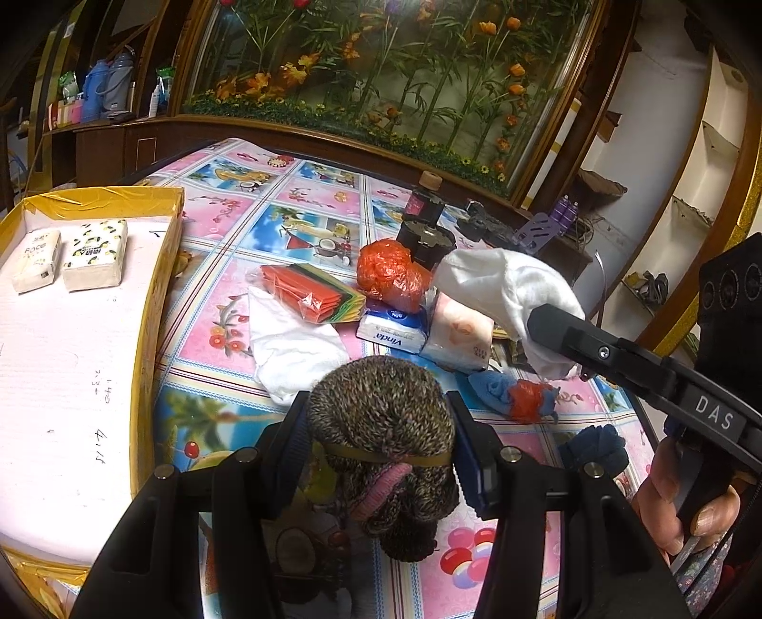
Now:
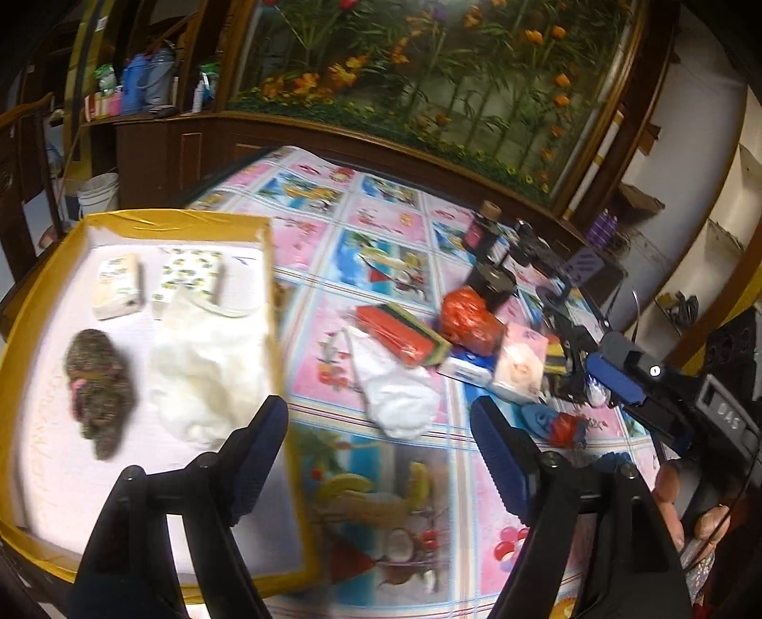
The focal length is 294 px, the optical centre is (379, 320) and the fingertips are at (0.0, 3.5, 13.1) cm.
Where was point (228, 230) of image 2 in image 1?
[144, 204]
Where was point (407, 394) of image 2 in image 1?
[298, 350]
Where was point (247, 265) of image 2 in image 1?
[159, 237]
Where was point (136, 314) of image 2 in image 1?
[51, 286]
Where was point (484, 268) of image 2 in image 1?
[416, 225]
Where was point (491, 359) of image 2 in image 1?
[423, 318]
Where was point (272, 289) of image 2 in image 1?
[177, 255]
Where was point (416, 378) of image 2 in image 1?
[319, 335]
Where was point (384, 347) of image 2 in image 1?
[287, 305]
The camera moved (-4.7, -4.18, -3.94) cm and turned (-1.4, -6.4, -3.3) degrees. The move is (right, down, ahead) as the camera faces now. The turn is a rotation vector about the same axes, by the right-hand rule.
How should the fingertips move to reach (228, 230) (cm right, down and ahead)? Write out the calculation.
In image 1: (144, 204)
Lens distortion: too large to triangulate
Depth ≈ 27.5 cm
Right of the camera ≈ -16.2 cm
Down from the camera ≈ -9.7 cm
From the fingertips = (right, down, depth) - fingertips = (-16.2, -9.7, 27.5) - (0.0, 3.5, 13.1) = (-16.2, -13.2, 14.4) cm
If I closed now, would that point be between the fingertips? no
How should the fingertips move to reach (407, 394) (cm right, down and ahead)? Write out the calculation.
In image 1: (298, 350)
Lens distortion: small
With the camera's turn undone = (298, 350) rotated by (1.4, 6.4, 3.3) degrees = (331, 338)
Parallax in x = 331 - 407 = -76 px
Pixels from centre = 331 - 379 = -48 px
Depth = (focal length · move right - pixels from centre · move ahead) / parallax = (294 · (-4.7) - (-48) · (-3.94)) / (-76) = (-1381.8 - 189.12) / (-76) = -1570.92 / (-76) = 20.7 cm
Right of the camera = (x - centre x) · depth / focal length = (407 - 379) · 20.7 / 294 = 2.0 cm
Down from the camera = (y - centre y) · depth / focal length = (394 - 320) · 20.7 / 294 = 5.2 cm
From the fingertips = (right, down, depth) - fingertips = (2.0, 5.2, 20.7) - (0.0, 3.5, 13.1) = (2.0, 1.7, 7.6) cm
If I closed now, would that point be between the fingertips? no
